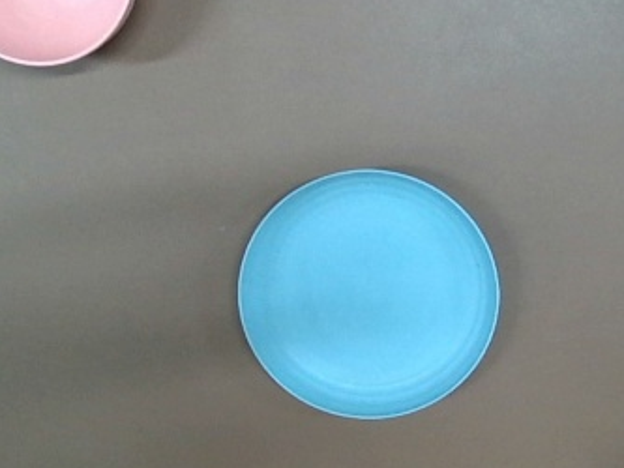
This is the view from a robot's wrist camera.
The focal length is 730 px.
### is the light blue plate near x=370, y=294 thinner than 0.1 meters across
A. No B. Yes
A.

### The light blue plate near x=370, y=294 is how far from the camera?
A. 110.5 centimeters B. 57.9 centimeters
B.

